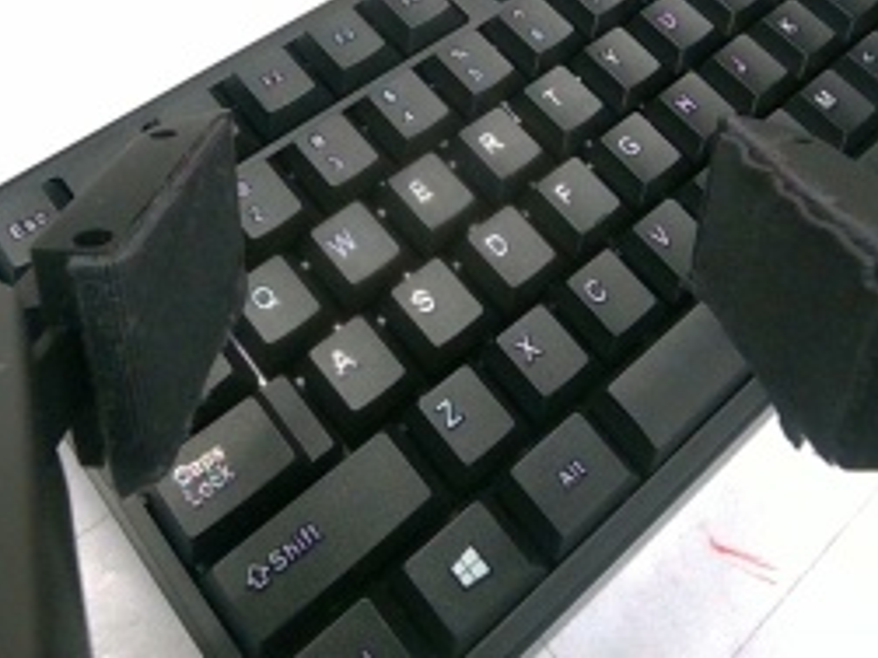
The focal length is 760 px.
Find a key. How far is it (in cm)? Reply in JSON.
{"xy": [330, 537], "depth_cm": 12.4}
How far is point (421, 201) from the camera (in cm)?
15.1
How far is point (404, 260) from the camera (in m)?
0.147
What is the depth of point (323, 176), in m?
0.151
